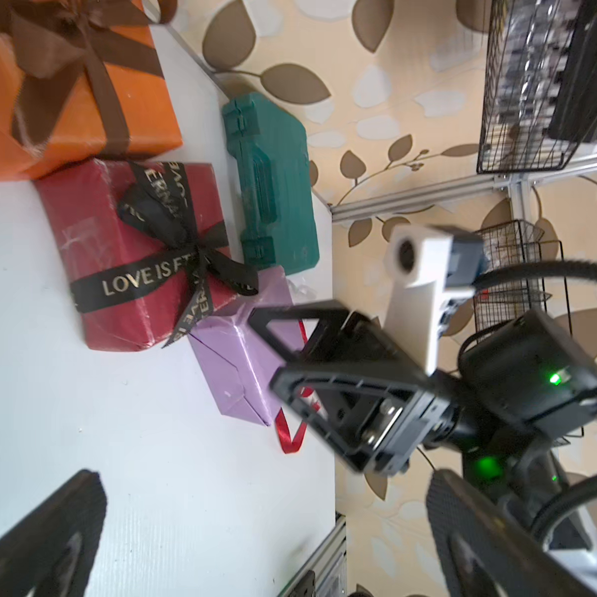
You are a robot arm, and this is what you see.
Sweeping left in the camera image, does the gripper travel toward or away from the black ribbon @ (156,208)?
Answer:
toward
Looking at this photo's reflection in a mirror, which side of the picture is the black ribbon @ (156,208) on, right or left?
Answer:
right
